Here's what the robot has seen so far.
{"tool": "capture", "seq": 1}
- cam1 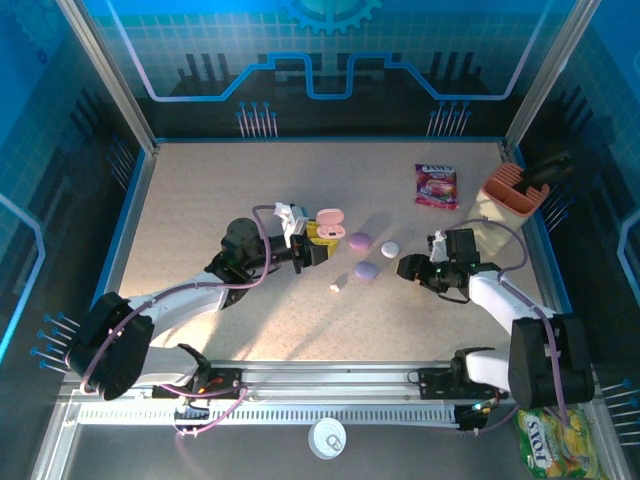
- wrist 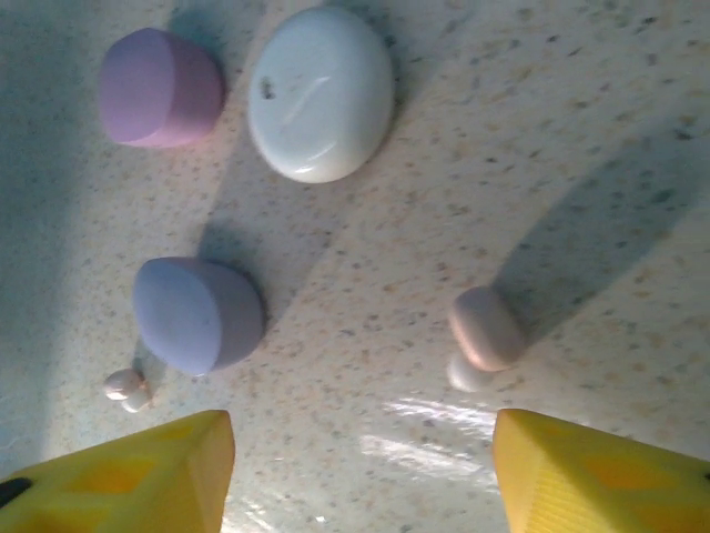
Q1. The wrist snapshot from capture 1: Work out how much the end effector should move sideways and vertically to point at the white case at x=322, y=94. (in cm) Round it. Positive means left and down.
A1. (1, -6)

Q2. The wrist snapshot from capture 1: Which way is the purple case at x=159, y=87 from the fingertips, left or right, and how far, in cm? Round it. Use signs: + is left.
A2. 7

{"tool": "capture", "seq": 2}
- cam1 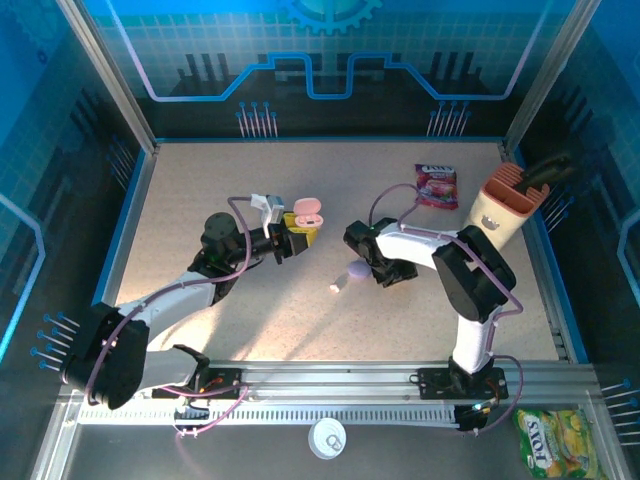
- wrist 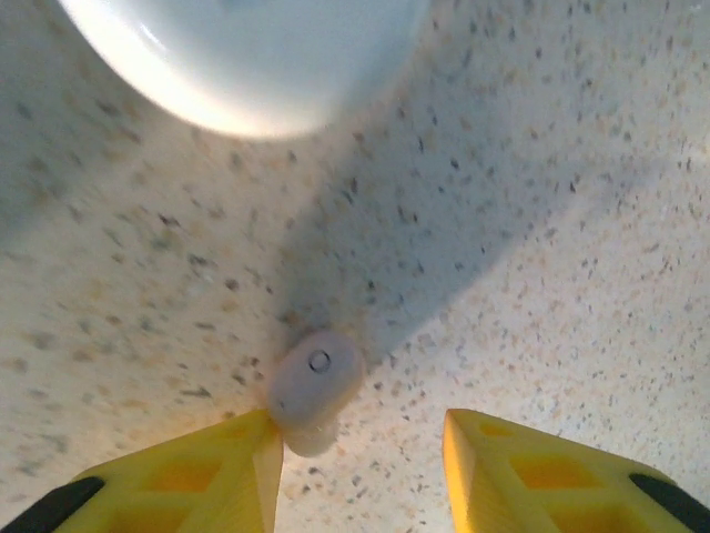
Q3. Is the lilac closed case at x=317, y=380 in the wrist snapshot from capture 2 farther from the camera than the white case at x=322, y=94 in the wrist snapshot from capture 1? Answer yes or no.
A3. No.

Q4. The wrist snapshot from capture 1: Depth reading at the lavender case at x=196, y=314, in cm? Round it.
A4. 15

